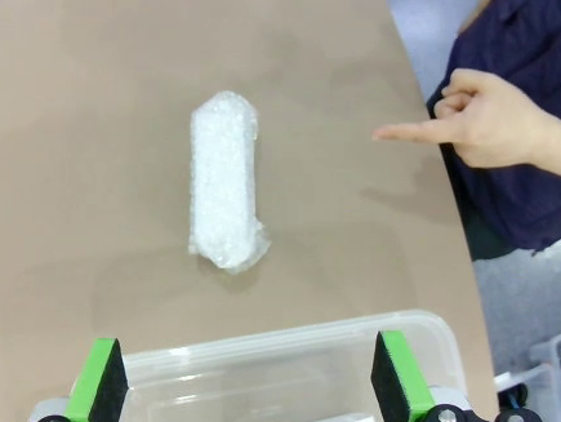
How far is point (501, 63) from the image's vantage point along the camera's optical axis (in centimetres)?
55.5

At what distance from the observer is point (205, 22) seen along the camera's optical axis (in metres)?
0.57

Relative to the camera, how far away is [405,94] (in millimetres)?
575

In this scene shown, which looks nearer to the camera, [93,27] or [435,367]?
[435,367]

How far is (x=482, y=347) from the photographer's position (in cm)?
48.7

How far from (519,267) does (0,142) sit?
5.097ft

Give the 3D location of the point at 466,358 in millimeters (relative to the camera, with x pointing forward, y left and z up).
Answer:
(482, -209, -162)

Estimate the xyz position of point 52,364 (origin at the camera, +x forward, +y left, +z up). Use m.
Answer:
(0.427, 0.232, -0.159)

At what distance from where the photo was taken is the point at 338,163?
0.53 meters

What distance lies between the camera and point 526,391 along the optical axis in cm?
123.8

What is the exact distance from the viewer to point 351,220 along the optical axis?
1.688ft

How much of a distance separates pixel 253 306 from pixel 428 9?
70.79 inches

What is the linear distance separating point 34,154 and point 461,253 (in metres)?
0.51

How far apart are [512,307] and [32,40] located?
1.53m

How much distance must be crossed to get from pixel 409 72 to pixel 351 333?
1.208ft

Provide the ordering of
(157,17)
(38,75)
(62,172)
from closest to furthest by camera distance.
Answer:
(62,172)
(38,75)
(157,17)

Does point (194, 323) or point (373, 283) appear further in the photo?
point (373, 283)

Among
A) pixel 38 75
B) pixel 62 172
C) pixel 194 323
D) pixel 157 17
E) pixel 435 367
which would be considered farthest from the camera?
pixel 157 17

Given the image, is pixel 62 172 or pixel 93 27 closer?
pixel 62 172

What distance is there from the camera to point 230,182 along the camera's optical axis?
0.43 meters

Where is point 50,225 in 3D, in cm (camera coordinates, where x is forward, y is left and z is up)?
(47.1, 24.9, -1.5)

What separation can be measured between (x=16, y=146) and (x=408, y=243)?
0.47 m

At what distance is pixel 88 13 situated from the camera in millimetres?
561
